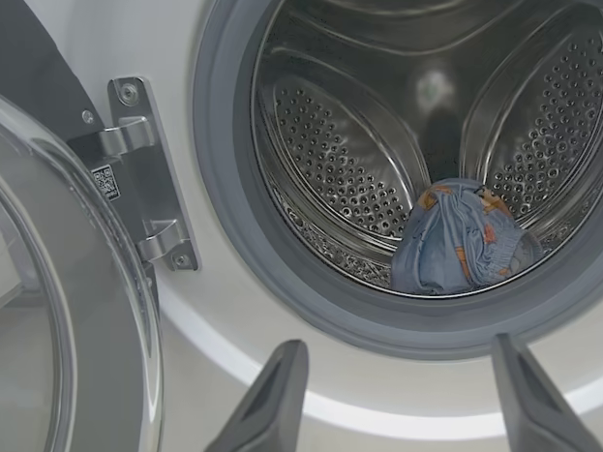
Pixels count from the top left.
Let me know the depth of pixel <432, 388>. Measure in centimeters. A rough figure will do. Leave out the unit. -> 39
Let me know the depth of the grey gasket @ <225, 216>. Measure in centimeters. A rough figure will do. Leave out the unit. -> 37
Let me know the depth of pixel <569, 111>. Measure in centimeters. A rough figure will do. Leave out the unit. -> 59
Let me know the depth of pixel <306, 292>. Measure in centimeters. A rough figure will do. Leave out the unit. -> 38
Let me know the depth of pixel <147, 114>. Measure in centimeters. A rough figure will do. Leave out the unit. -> 35
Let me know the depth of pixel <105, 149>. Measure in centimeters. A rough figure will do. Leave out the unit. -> 33
